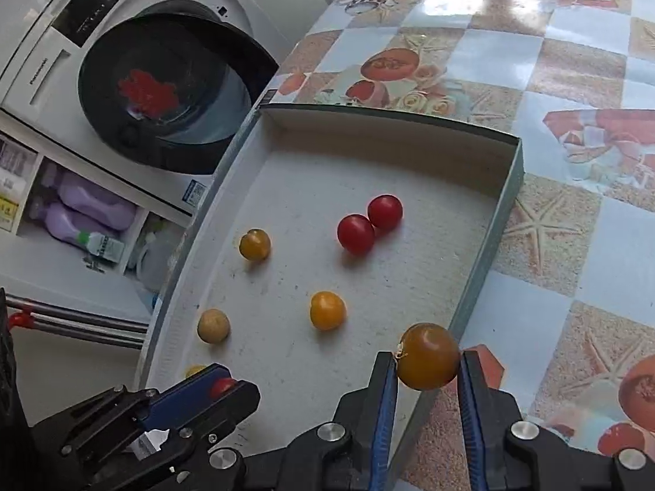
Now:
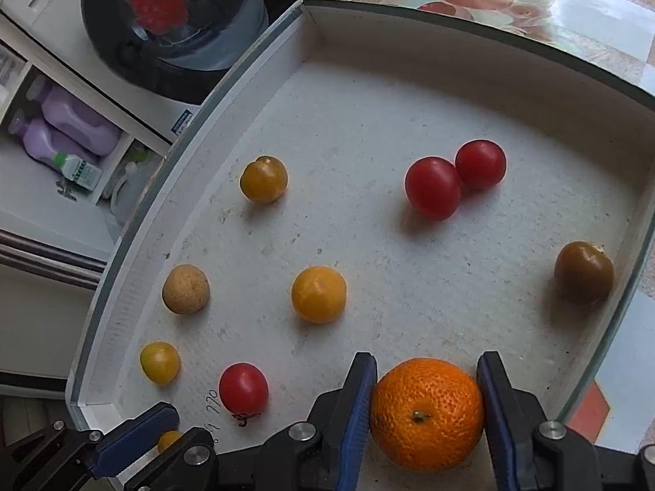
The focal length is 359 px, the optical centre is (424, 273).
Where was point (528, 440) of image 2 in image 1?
on the gripper
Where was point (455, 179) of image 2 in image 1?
[367, 227]
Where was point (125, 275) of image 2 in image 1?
[168, 323]
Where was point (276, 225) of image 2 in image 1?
[267, 274]
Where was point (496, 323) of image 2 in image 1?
[409, 317]
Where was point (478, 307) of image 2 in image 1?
[396, 308]
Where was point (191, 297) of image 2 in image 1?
[217, 330]
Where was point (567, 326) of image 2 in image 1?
hidden
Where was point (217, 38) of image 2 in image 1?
[208, 111]
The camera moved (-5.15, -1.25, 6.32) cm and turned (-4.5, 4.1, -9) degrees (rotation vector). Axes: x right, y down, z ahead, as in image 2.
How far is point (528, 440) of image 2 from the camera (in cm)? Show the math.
Same point in image 1: it moves with the camera, so can't triangulate
Estimated depth ~ 7.3 cm
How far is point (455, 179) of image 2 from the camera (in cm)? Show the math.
Same point in image 1: (367, 227)
Lens distortion: small
Corrected for the turn = (367, 227) rotated by (4.5, -4.1, 9) degrees = (350, 187)
Parallax in x = 350 - 455 = -105 px
Pixels from centre = 350 - 424 = -74 px
Depth = (focal length * move right - pixels from centre * move ahead) / parallax = (359 * (-5.15) - (-74) * 6.32) / (-105) = (-1848.85 - (-467.68)) / (-105) = -1381.17 / (-105) = 13.2 cm
